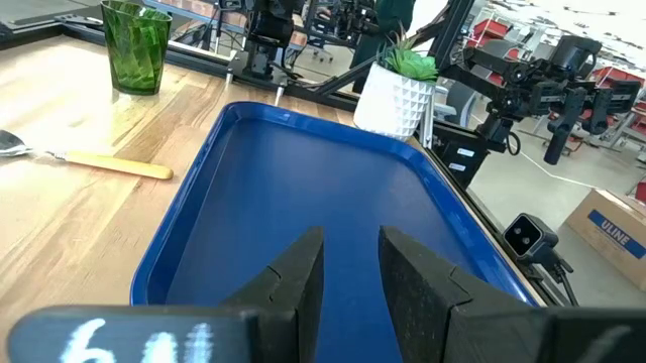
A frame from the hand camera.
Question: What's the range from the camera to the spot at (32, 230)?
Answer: 0.247 m

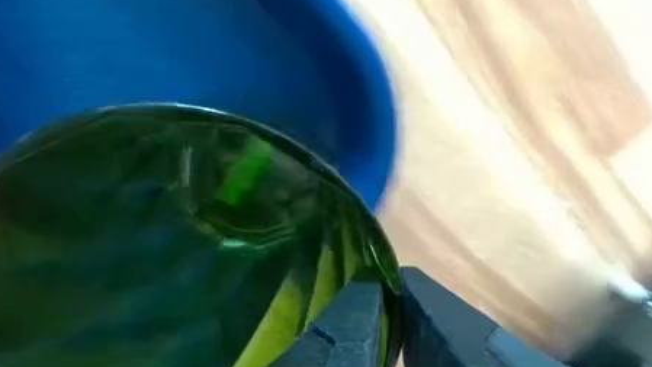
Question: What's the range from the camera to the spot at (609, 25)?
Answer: 0.208 m

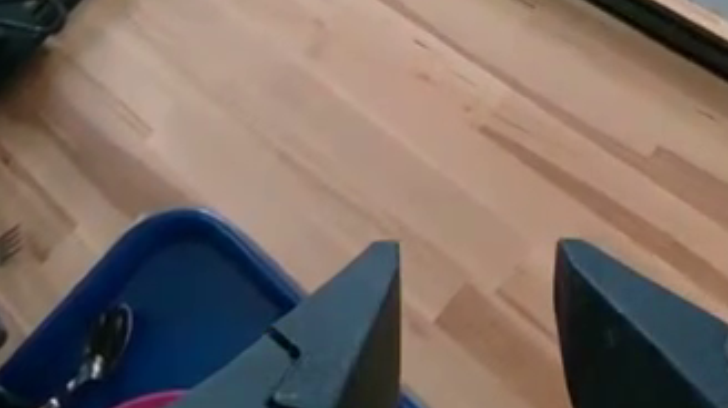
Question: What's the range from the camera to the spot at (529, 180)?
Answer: 0.534 m

